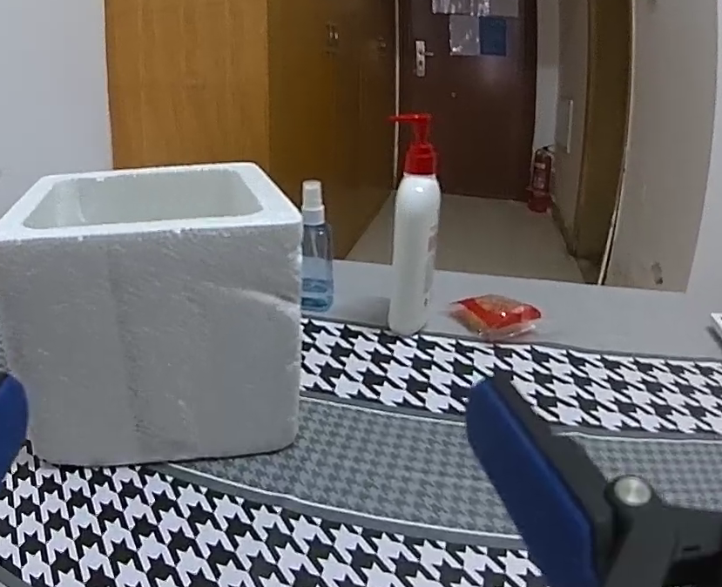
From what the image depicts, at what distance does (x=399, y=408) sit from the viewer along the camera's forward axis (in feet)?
1.315

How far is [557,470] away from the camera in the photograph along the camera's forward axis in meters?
0.085

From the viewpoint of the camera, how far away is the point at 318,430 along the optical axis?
37.0 centimetres

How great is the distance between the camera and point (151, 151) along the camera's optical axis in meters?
1.602

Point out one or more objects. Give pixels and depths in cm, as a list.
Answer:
- small red soft packet (495, 313): 50.0 cm
- small blue spray bottle (315, 258): 52.7 cm
- white pump bottle (414, 241): 46.4 cm

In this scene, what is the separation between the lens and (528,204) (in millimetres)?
3768

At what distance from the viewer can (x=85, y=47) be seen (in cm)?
137.9

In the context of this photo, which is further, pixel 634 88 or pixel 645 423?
pixel 634 88

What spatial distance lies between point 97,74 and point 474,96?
2856 millimetres

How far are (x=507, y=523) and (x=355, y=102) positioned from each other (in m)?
2.515

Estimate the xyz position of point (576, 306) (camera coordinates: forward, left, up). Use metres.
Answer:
(0.564, -0.242, -0.021)

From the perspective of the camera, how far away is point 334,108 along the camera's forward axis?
2178 mm

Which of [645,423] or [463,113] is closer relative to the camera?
[645,423]

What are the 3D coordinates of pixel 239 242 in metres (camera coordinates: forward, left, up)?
(0.275, 0.064, 0.027)

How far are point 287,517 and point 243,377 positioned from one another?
0.089 metres

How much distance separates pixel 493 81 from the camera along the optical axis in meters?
3.574

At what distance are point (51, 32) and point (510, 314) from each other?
147.3 centimetres

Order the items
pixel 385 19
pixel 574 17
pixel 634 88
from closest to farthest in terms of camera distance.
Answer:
pixel 634 88
pixel 574 17
pixel 385 19
